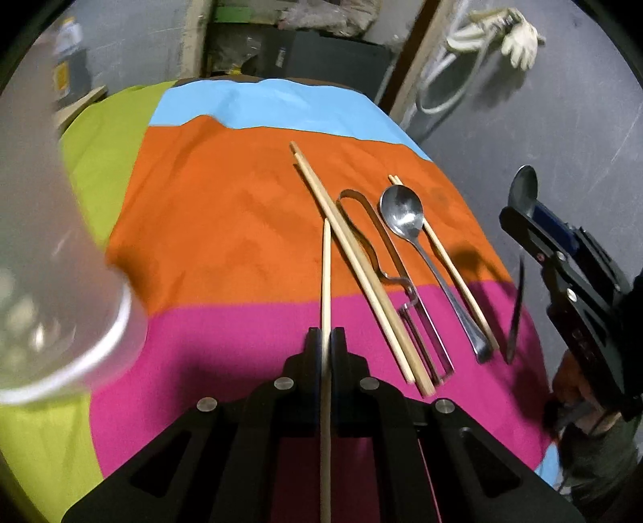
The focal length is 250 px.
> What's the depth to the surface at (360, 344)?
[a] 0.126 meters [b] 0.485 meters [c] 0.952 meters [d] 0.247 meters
a
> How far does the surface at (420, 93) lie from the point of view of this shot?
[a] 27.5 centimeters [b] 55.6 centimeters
b
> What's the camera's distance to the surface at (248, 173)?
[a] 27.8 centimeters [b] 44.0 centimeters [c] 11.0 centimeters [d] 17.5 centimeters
d
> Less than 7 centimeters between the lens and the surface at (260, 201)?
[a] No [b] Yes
a
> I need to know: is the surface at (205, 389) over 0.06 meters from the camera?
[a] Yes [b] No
a
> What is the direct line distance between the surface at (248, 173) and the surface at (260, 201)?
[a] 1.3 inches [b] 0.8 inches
a
